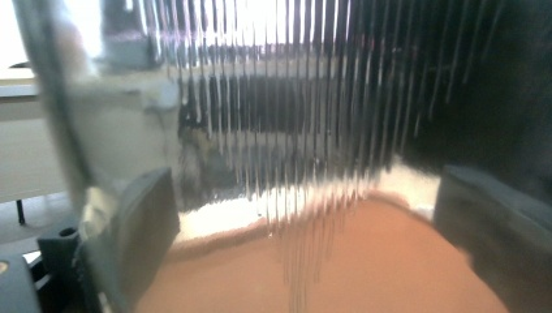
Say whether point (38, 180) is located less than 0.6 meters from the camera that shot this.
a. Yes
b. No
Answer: b. No
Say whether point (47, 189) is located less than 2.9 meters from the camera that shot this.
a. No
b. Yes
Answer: b. Yes
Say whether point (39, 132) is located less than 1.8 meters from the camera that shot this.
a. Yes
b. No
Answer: a. Yes
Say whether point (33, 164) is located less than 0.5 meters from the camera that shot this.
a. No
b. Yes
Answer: a. No
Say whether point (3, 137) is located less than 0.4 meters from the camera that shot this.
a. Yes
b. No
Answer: b. No
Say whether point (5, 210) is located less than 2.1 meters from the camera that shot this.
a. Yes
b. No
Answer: a. Yes
